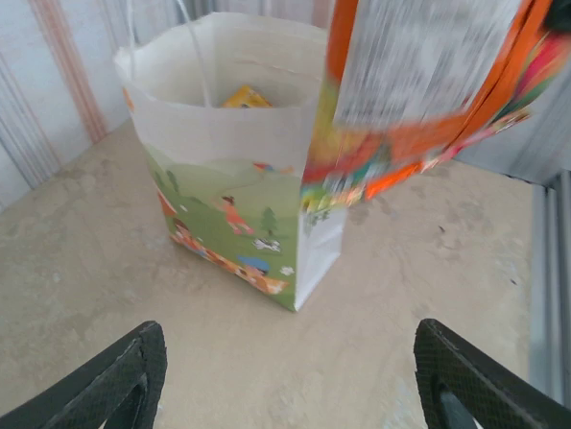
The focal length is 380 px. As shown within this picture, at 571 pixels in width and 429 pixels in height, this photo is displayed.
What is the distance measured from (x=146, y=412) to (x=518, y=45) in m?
0.15

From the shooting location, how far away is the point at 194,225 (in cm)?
39.3

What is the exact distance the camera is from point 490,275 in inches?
19.35

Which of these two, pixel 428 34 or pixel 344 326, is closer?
pixel 428 34

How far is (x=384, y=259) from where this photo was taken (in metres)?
0.50

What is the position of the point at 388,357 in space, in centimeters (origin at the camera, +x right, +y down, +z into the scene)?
(11.3, 15.8, 41.4)

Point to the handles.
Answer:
[187,19]

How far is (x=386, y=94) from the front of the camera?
0.11 metres

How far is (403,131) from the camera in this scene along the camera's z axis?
0.12m

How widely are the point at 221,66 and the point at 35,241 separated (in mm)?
343

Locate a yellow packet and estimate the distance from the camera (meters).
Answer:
(245,98), 0.429 meters

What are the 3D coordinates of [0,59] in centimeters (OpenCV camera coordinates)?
(-36.0, -19.5, 46.3)

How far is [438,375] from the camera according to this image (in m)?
0.08

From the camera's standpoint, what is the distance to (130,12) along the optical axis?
60.7cm

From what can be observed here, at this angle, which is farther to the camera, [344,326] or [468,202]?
[468,202]

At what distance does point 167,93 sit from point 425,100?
0.34 meters

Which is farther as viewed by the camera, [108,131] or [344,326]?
[108,131]

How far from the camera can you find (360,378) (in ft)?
1.30

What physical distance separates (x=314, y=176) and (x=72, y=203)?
0.53 metres
